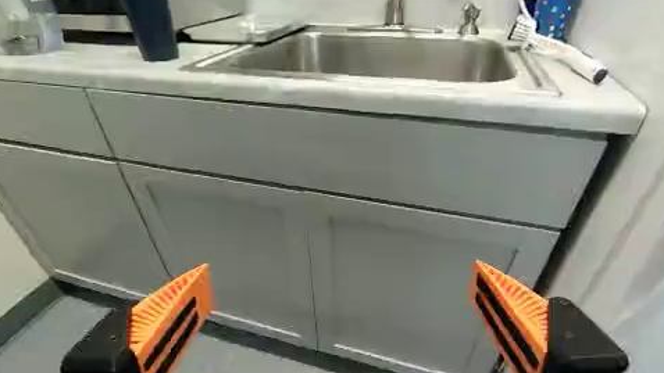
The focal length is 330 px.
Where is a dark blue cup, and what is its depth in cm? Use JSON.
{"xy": [145, 7], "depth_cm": 60.7}
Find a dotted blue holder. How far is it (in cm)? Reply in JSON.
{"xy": [559, 2], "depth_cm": 71.5}
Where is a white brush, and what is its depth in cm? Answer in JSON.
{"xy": [573, 58], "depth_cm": 55.6}
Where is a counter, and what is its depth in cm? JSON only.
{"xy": [439, 101], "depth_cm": 47.3}
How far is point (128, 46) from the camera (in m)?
0.789
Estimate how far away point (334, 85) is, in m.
0.514
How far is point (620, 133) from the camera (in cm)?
46.3
